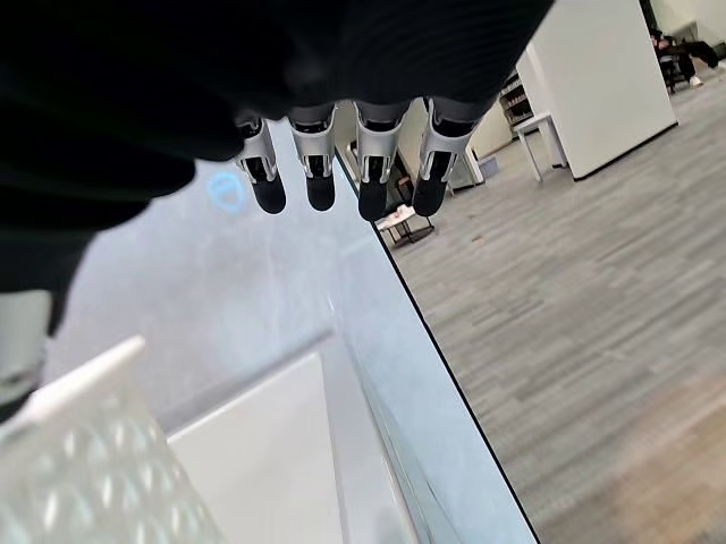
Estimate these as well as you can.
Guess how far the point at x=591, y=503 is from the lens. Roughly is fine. 824 mm from the camera.
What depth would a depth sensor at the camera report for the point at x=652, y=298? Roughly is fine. Estimated at 1354 mm.
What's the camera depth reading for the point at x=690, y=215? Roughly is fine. It's 1744 mm away.
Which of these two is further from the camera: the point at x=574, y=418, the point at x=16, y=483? The point at x=574, y=418 is farther.
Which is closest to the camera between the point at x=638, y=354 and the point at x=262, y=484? The point at x=262, y=484 is the nearer one.
